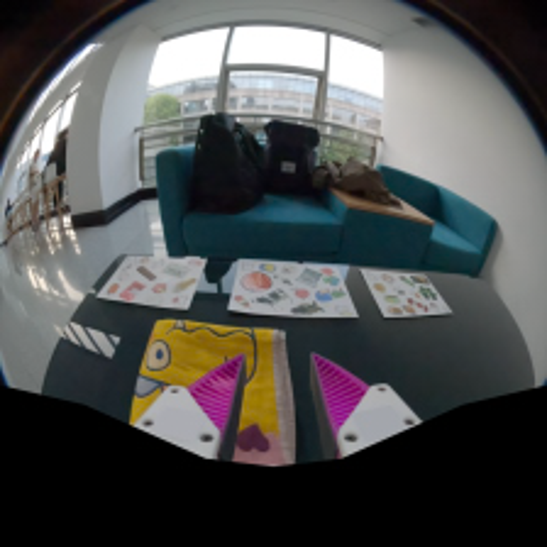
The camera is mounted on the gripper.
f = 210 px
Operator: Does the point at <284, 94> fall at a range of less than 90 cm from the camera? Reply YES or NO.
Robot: NO
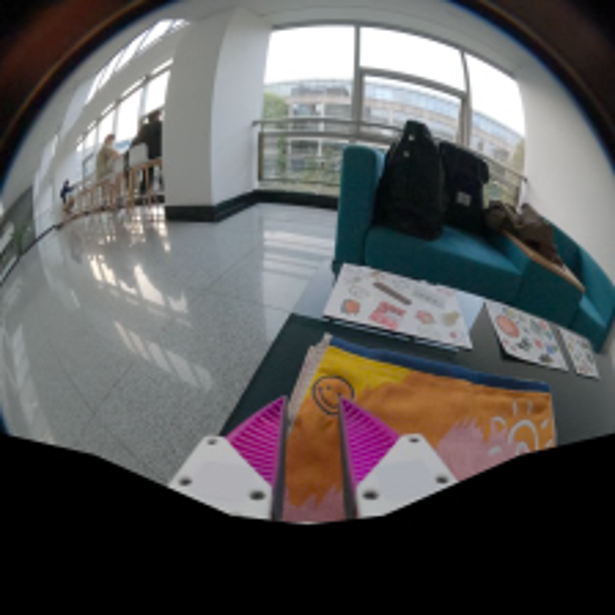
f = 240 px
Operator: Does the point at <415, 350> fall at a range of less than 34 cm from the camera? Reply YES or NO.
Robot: YES
